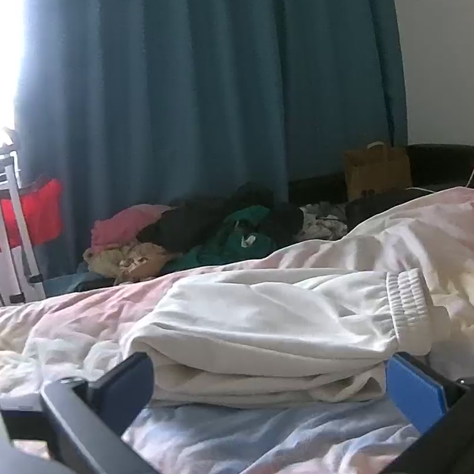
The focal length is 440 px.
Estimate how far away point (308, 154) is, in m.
1.986
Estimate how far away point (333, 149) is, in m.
2.035
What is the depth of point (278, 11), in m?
1.795
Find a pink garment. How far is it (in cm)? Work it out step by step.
Pixel: (118, 231)
Edges: (91, 240), (167, 210)
Apparent size = √((167 − 91)² + (240 − 210)²) = 82 px
Actual size ≈ 31.6 cm
Depth = focal length × actual size ÷ apparent size = 440 × 31.6 ÷ 82 = 169.6 cm
